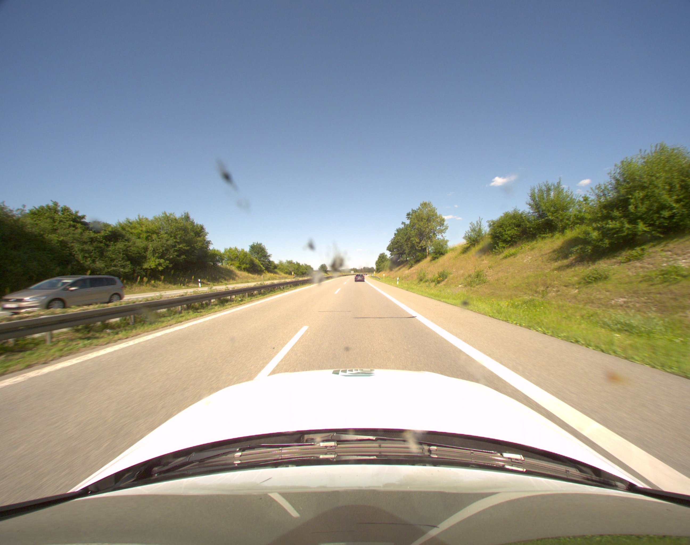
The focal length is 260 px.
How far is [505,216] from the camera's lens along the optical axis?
22.6 metres

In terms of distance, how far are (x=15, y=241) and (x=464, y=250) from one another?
41.2m

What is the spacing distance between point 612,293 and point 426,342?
8923 millimetres

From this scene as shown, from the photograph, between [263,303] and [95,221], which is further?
[95,221]

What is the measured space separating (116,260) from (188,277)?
11617 mm

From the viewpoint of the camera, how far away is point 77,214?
24.8 m

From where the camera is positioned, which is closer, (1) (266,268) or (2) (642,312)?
(2) (642,312)

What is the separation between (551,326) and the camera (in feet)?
21.4

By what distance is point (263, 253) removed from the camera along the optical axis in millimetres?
73787

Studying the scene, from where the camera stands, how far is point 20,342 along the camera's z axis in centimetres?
519

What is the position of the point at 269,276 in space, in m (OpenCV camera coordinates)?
(-21.52, 1.41, 68.96)

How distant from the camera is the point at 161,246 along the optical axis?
3127 centimetres

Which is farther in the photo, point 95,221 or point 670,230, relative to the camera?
point 95,221

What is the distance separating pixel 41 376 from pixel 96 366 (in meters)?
0.58

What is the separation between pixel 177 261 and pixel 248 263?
83.3 ft

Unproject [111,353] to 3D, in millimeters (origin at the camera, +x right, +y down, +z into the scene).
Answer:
(-4494, 1538, 4878)

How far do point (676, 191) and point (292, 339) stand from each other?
14963 mm

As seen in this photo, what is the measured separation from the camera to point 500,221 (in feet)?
79.0

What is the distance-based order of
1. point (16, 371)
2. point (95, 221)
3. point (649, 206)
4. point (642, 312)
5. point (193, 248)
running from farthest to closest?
point (193, 248), point (95, 221), point (649, 206), point (642, 312), point (16, 371)

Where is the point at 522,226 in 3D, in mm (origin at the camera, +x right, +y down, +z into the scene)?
(14678, -3770, 21965)

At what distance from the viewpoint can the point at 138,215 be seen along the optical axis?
1272 inches

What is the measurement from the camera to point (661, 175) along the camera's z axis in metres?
9.73

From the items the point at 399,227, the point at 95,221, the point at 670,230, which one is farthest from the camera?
the point at 399,227
